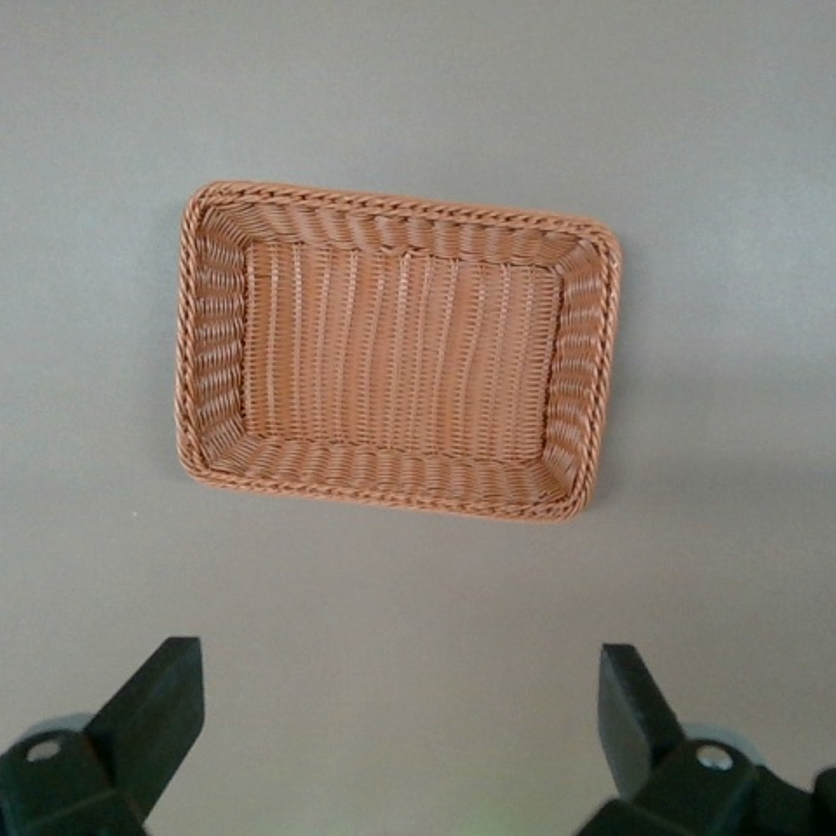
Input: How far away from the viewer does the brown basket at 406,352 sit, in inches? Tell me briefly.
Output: Roughly 23.4 in.
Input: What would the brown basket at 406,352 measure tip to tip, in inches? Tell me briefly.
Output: Approximately 13.5 in.
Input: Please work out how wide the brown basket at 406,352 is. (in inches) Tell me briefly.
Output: The brown basket at 406,352: about 9.5 in.
